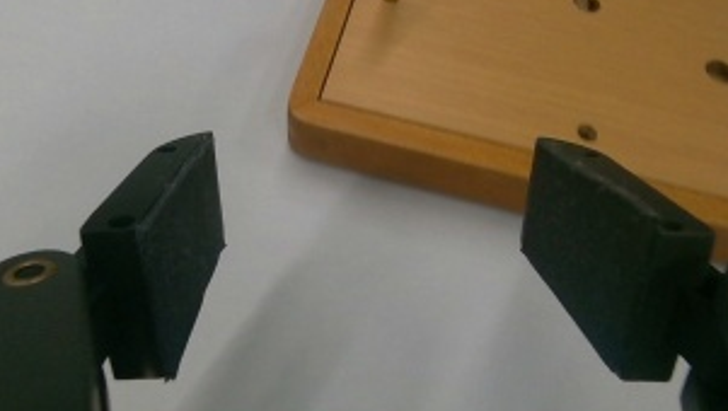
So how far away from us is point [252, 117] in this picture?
17.2 cm
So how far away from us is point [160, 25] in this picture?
18.5 cm
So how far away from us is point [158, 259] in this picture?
7.6 cm
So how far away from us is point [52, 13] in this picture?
18.2 cm
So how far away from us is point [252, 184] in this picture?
16.0 cm
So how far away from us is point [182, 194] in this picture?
8.6 cm
